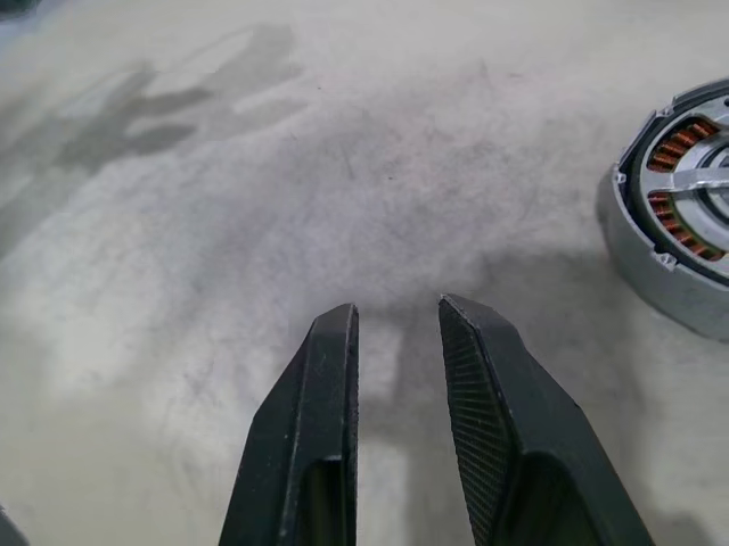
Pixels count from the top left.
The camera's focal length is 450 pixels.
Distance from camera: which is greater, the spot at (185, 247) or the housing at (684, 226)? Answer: The spot at (185, 247)
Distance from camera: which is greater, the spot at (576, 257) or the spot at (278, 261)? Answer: The spot at (278, 261)
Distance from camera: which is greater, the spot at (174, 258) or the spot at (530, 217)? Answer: The spot at (174, 258)
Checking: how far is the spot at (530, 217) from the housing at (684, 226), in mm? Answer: 54 millimetres
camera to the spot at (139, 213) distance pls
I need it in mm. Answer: 266 millimetres
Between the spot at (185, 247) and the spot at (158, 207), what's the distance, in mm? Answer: 46 millimetres
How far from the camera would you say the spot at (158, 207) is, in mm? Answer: 262 millimetres
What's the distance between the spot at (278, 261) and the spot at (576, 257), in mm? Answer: 124 millimetres
